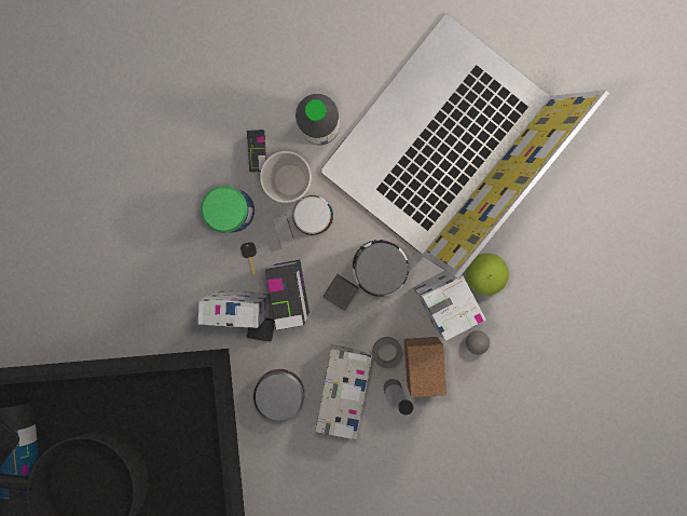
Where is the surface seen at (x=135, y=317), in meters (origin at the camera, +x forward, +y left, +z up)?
(1.418, 0.357, -0.103)

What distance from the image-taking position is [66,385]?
1.420 m

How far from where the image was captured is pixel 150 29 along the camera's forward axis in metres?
1.398

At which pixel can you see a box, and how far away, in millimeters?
(449,304), 1231 millimeters

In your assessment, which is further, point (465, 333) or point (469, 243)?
point (465, 333)

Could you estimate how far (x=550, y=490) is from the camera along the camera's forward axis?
1.426m

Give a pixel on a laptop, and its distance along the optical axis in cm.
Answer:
(454, 145), 139.1 cm

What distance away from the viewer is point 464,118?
1388 mm

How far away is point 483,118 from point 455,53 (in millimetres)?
116

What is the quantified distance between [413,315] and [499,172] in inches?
10.98

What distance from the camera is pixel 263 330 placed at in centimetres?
139.0

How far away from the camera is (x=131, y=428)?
1423mm

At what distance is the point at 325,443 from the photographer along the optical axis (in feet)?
4.675

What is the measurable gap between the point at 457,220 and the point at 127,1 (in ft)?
2.180

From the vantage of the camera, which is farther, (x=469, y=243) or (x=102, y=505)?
(x=102, y=505)

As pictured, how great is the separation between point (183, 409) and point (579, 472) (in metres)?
0.681

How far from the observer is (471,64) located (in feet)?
4.546

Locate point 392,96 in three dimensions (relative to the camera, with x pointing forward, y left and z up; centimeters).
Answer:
(138.8, -8.1, 26.8)
